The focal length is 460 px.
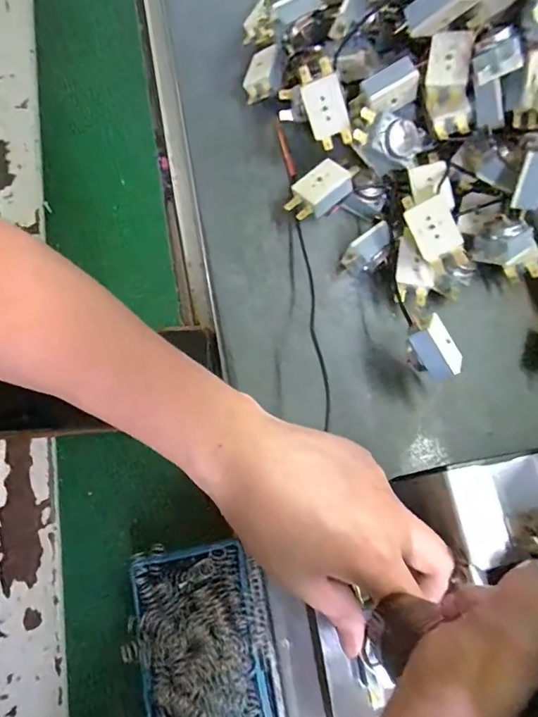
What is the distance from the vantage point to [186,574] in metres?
0.289

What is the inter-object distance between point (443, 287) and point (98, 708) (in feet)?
1.192

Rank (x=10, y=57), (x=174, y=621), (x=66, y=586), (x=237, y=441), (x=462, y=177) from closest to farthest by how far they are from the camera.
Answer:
(x=237, y=441)
(x=174, y=621)
(x=66, y=586)
(x=462, y=177)
(x=10, y=57)

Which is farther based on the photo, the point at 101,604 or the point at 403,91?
the point at 403,91

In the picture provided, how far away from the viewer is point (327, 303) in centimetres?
35.5

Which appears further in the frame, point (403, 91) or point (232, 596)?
point (403, 91)

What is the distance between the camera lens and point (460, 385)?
350 mm

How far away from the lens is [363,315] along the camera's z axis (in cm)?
35.8

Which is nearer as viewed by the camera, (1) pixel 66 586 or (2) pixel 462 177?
(1) pixel 66 586

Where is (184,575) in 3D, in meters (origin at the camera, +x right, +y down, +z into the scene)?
(-0.053, 0.136, 0.288)

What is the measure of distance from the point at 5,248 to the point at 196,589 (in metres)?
0.226

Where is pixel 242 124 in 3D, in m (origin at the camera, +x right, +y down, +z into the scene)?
(-0.023, -0.205, 0.403)

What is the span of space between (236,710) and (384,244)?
31.9cm

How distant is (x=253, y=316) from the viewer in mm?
346

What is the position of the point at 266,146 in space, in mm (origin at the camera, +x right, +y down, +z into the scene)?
(-2, -181, 394)

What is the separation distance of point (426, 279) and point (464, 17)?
0.579 ft

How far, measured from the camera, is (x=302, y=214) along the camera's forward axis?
353 millimetres

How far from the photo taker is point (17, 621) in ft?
0.961

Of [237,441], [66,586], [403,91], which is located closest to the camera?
[237,441]

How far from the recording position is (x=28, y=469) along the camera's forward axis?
32.1 cm

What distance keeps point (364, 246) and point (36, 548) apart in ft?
1.023

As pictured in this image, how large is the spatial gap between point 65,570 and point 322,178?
33.4 centimetres

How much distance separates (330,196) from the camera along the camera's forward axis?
1.145ft
